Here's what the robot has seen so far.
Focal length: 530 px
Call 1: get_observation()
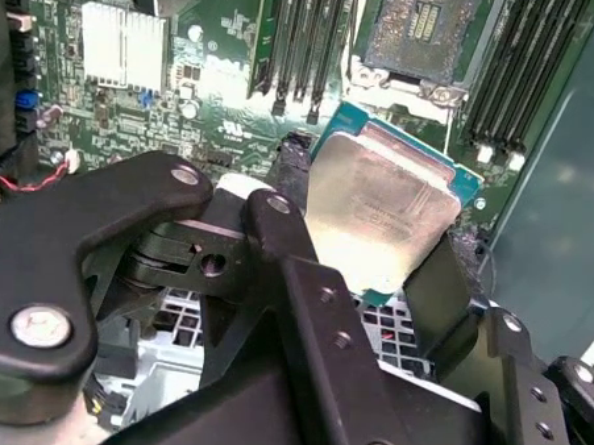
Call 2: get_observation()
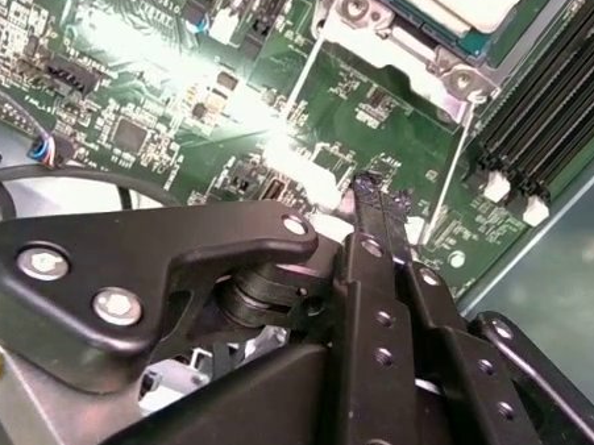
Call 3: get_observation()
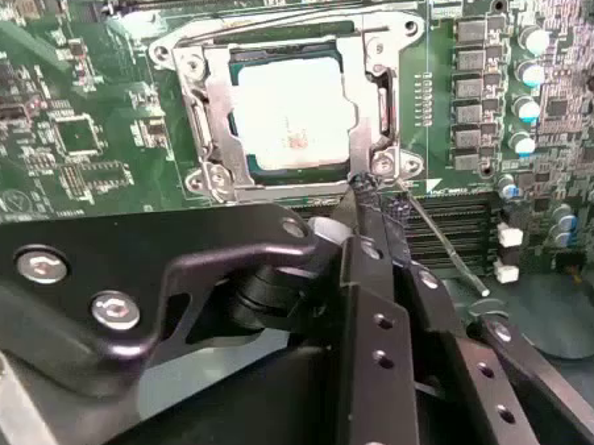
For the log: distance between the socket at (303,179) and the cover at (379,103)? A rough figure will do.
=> about 5 centimetres
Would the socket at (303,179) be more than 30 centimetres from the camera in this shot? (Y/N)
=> N
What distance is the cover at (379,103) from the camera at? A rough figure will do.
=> about 20 centimetres
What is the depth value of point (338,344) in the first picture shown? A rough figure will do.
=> about 8 centimetres
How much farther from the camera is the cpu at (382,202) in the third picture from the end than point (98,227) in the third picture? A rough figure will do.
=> 5 centimetres
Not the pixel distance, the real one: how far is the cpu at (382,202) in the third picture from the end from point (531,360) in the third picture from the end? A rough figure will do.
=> about 6 centimetres
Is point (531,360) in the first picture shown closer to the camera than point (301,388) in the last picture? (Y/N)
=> N
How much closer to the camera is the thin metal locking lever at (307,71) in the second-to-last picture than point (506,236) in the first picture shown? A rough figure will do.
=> 14 centimetres
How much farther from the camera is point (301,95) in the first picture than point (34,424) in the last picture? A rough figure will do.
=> 24 centimetres
